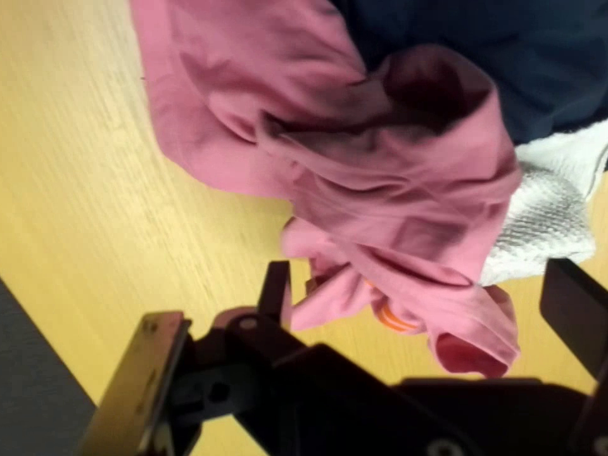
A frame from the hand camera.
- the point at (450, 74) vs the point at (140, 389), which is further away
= point at (450, 74)
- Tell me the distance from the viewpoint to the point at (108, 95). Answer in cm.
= 31.1
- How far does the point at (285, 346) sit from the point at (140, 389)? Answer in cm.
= 3.0
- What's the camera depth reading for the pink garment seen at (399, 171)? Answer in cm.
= 19.0
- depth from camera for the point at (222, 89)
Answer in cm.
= 23.4
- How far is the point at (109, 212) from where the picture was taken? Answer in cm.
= 36.2
